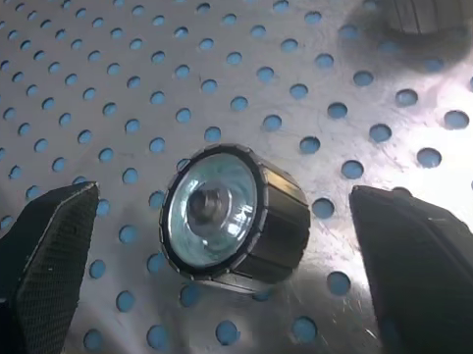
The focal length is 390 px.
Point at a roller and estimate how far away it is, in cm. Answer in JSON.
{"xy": [234, 217], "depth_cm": 9.3}
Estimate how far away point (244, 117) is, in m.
0.14
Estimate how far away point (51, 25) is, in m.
0.20
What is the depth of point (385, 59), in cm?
13.1
